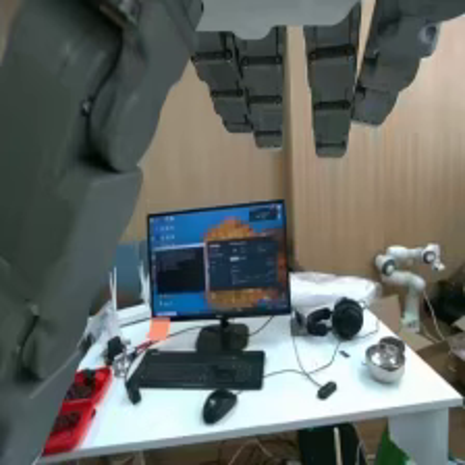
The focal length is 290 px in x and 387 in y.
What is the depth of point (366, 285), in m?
1.197
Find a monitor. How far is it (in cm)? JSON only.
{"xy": [223, 264], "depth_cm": 108.9}
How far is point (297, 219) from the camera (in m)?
2.544
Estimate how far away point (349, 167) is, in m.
2.514
